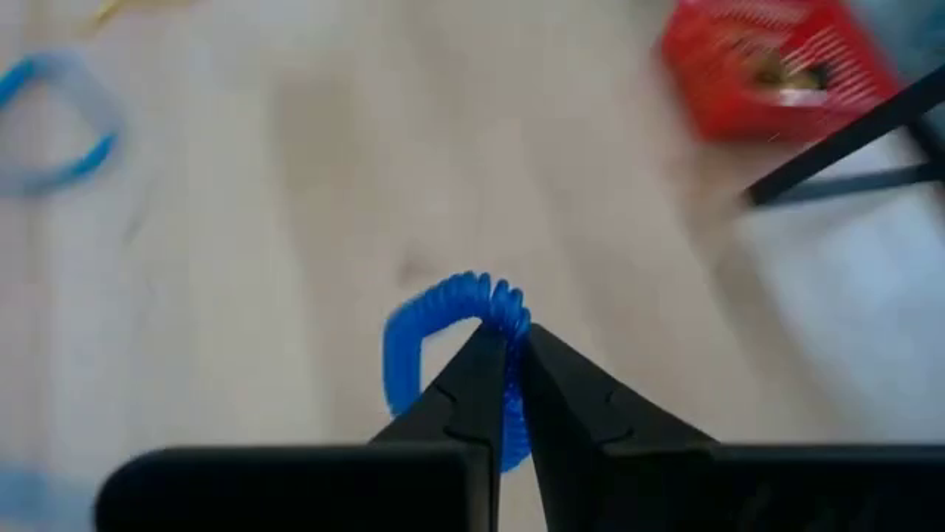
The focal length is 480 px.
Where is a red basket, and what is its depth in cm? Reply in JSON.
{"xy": [808, 28], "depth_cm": 38.4}
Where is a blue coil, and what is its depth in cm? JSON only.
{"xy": [464, 297], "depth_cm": 10.3}
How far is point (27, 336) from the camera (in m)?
0.184
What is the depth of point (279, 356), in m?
0.207
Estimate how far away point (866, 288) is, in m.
0.330
